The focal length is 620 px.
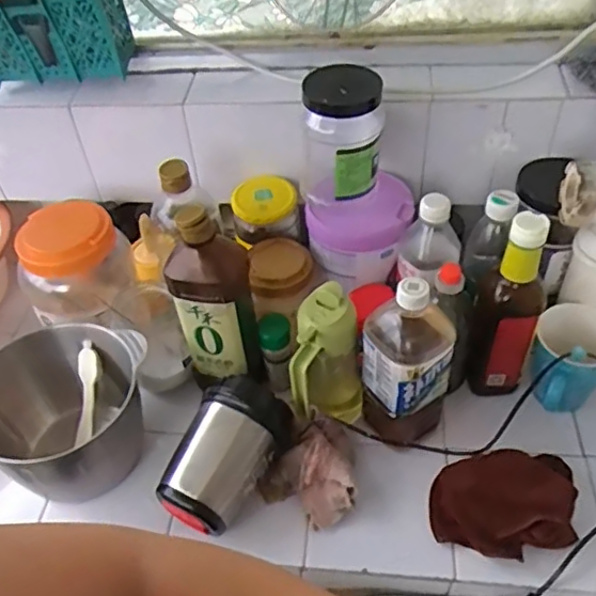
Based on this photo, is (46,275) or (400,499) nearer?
(400,499)

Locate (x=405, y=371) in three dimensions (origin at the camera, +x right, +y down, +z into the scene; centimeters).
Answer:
(10.4, 7.2, 61.2)

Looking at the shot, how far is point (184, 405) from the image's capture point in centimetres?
80.2

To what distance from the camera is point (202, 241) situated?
630 mm

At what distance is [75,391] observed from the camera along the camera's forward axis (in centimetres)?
78.7

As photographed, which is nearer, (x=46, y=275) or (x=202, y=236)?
(x=202, y=236)

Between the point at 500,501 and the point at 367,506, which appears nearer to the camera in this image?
the point at 500,501

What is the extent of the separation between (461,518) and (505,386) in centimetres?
19.5

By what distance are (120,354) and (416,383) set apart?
352mm

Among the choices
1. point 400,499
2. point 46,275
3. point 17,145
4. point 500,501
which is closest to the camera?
point 500,501

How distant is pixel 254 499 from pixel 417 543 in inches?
7.03

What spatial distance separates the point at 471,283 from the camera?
0.732 meters

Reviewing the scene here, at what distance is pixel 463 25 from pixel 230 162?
1.163ft

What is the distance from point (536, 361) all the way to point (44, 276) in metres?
0.580

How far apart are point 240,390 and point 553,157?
45.6cm

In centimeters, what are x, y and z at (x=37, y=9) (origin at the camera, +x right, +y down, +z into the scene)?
(-29.0, -32.1, 69.1)

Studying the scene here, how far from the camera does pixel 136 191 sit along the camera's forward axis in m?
0.958

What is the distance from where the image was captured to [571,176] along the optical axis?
2.176 ft

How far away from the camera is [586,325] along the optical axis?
701 mm

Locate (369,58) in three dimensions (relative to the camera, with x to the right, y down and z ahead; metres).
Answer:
(0.088, -0.298, 0.789)

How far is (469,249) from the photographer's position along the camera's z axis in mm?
721

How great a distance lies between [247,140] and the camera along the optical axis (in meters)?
0.889

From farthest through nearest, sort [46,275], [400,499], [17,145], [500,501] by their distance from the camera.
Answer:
[17,145]
[46,275]
[400,499]
[500,501]
